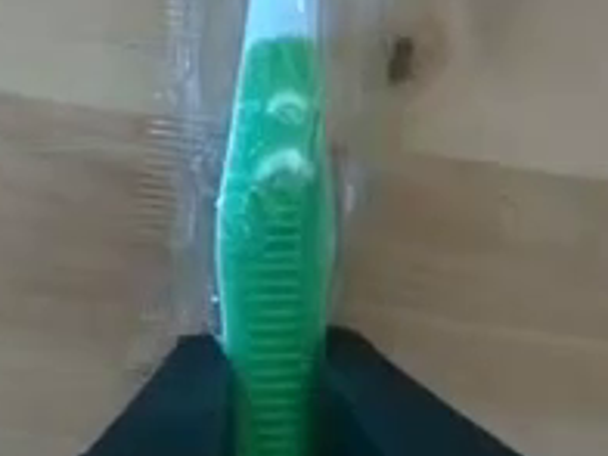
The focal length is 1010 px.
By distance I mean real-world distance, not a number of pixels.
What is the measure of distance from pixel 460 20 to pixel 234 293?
0.032 metres

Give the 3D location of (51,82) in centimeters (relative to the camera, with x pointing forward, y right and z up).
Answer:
(9.1, -2.3, 1.3)

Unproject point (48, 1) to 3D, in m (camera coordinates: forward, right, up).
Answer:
(0.089, -0.023, 0.020)

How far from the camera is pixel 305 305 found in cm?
9.5

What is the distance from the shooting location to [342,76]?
0.094 metres

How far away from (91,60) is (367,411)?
4.0 cm

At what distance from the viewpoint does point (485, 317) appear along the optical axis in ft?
0.329

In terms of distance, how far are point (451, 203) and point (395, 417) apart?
2.3 cm

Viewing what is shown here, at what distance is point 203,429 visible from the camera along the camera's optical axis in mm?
80

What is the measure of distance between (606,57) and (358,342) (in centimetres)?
3.5

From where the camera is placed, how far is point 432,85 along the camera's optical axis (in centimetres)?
9.5

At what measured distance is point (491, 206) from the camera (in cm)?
9.8

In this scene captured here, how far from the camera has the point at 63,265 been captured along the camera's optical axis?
9.4 centimetres

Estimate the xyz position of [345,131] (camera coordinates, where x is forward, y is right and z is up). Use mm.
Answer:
(95, 4, 9)

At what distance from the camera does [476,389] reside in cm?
10.2

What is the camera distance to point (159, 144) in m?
0.093
